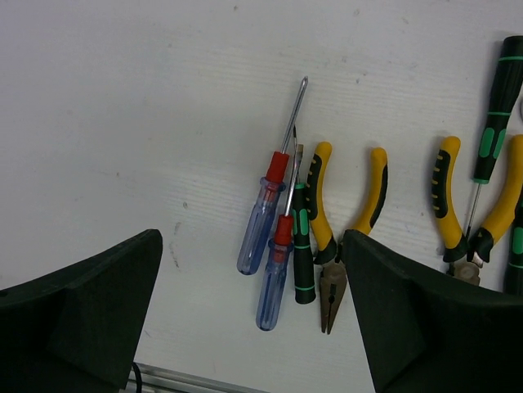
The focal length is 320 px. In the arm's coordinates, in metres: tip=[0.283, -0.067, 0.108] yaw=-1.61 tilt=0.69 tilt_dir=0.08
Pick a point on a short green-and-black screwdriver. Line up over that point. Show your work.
Short green-and-black screwdriver: at (304, 262)
Spot straight below the gripper: (267, 198)
Error right in the picture ≈ 0.028 m
Error up in the picture ≈ -0.051 m
Picture right, in the arm's axes = (cos(yaw), sin(yaw)) = (cos(-1.61), sin(-1.61)) = (-0.039, -0.999)
Picture up, in the arm's axes = (-sin(yaw), cos(yaw)) = (0.999, -0.039)
Move = error right × picture right + error up × picture up = 0.028 × (-0.039, -0.999) + (-0.051) × (0.999, -0.039) = (-0.052, -0.026) m
New position = tip + move = (0.283, -0.067) + (-0.052, -0.026) = (0.231, -0.093) m
Distance to move = √((-0.052)² + (-0.026)²) = 0.058 m
Lined up to begin with (within 0.02 m)? 0.058 ≥ 0.02, so no
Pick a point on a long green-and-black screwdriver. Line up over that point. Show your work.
Long green-and-black screwdriver: at (499, 99)
Spot straight below the gripper: (267, 198)
Error right in the picture ≈ 0.152 m
Error up in the picture ≈ 0.068 m
Picture right, in the arm's axes = (cos(yaw), sin(yaw)) = (cos(-1.61), sin(-1.61)) = (-0.039, -0.999)
Picture up, in the arm's axes = (-sin(yaw), cos(yaw)) = (0.999, -0.039)
Move = error right × picture right + error up × picture up = 0.152 × (-0.039, -0.999) + 0.068 × (0.999, -0.039) = (0.062, -0.154) m
New position = tip + move = (0.283, -0.067) + (0.062, -0.154) = (0.345, -0.221) m
Distance to move = √(0.062² + (-0.154)²) = 0.166 m
Lined up to begin with (within 0.02 m)? 0.166 ≥ 0.02, so no
